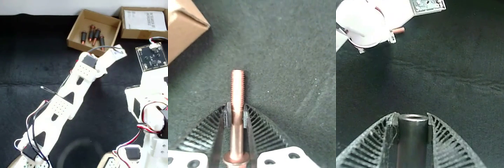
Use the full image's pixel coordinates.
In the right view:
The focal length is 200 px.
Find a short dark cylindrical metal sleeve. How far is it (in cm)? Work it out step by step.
Pixel: (413, 146)
Edge pixels: (397, 146), (426, 148)
Size in pixels = √((426 − 397)² + (148 − 146)²) = 29 px
Actual size ≈ 1.9 cm
Depth = focal length × actual size ÷ size in pixels = 200 × 1.9 ÷ 29 = 13.1 cm
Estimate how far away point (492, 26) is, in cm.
38.5
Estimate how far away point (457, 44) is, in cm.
36.7
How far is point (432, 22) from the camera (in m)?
0.371
